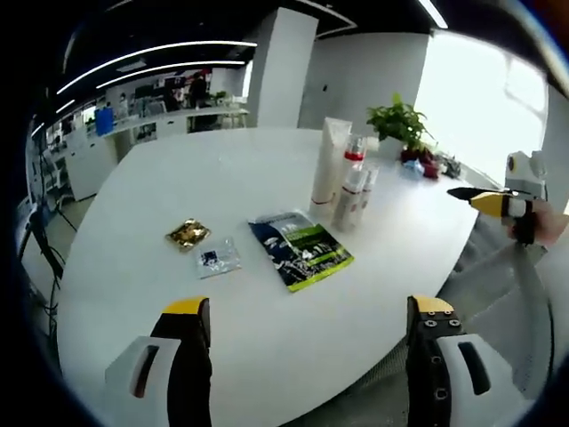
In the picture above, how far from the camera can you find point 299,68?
212.2 centimetres

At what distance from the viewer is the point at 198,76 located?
2.646 m

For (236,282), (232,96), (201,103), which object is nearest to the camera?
(236,282)

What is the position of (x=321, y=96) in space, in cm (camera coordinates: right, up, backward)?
(31.4, 213.8, -277.4)

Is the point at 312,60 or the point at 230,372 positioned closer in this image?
the point at 230,372

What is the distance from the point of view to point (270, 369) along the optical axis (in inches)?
5.55

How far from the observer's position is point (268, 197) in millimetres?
396

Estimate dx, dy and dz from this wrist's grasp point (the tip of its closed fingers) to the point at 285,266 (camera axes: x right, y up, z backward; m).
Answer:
(-0.021, -0.014, -0.128)

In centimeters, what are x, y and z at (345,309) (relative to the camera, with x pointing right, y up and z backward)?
(5.3, -11.3, -21.3)

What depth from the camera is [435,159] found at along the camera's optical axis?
865 mm

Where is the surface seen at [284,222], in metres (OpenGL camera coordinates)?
(-0.034, -0.007, -0.329)

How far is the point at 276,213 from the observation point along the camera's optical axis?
13.96 inches

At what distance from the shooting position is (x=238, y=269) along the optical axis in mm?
235

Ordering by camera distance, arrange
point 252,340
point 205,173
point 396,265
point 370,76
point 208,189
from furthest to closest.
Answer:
point 370,76 > point 205,173 > point 208,189 > point 396,265 > point 252,340

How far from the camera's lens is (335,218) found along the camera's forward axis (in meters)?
0.335

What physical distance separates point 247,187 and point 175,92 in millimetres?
4570

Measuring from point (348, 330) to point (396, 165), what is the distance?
2.870 feet

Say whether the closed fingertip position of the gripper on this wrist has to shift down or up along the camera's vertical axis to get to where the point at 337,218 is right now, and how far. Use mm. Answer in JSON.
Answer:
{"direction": "up", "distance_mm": 52}

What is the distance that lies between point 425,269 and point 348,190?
20.6 cm

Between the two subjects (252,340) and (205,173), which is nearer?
(252,340)

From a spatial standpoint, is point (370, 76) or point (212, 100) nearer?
point (370, 76)

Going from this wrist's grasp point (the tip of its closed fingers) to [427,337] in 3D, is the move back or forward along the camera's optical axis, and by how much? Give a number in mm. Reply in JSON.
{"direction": "back", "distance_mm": 67}

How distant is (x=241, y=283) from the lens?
0.221 meters

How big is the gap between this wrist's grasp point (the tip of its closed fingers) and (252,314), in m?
0.104

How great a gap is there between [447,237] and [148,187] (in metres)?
0.796

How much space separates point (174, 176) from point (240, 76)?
249.58 inches

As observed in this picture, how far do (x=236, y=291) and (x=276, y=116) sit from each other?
283.3 cm
